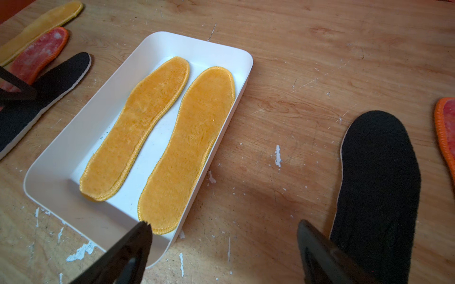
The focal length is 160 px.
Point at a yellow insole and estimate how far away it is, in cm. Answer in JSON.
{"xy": [154, 95], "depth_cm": 25.1}
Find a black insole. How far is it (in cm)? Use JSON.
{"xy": [373, 228], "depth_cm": 16.4}
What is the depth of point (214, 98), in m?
0.24
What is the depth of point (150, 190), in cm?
19.2
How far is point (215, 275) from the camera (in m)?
0.16
